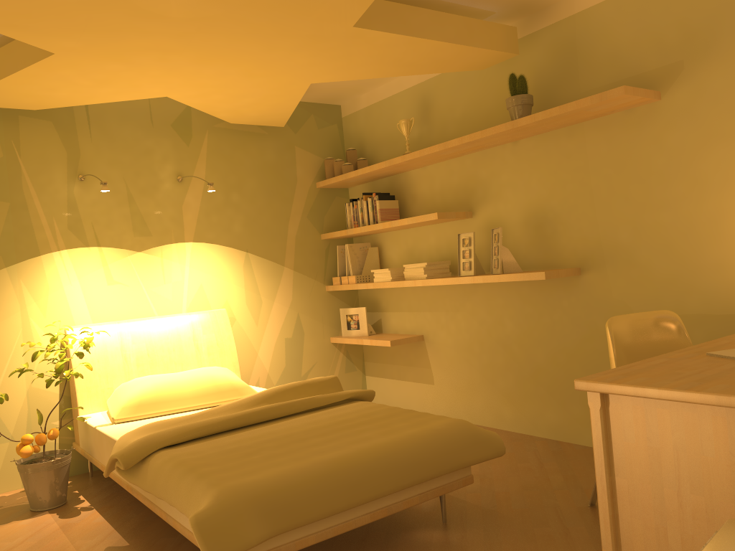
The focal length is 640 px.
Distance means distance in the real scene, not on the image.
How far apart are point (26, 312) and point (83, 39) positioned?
69.0 inches

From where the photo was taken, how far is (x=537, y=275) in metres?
3.28

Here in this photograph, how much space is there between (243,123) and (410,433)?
2.75m

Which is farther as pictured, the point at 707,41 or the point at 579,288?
the point at 579,288

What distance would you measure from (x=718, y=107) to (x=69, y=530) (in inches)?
137

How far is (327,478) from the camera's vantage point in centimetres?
212

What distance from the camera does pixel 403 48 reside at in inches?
125

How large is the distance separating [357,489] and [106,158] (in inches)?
112

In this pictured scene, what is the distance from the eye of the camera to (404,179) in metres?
4.53

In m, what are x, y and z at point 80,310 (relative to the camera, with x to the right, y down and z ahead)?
(-1.75, 0.21, 3.88)

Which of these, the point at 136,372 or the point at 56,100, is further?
the point at 136,372

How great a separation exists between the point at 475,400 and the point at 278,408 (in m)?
1.68

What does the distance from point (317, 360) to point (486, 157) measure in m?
2.00

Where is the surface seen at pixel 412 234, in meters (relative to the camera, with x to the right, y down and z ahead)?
(0.32, -0.29, 4.51)

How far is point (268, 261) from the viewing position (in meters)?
4.64

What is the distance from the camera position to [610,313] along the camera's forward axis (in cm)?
329

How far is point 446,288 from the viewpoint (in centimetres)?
426

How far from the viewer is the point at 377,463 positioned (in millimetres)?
2242

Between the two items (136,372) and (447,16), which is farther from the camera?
(136,372)

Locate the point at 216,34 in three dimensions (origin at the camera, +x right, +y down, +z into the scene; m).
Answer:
(-0.66, -1.06, 2.79)

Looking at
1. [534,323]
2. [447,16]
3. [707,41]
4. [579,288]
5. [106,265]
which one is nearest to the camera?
[707,41]

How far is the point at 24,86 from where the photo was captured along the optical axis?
3.23 metres

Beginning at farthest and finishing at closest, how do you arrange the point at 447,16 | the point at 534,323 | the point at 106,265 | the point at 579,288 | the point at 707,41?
the point at 106,265
the point at 534,323
the point at 579,288
the point at 447,16
the point at 707,41
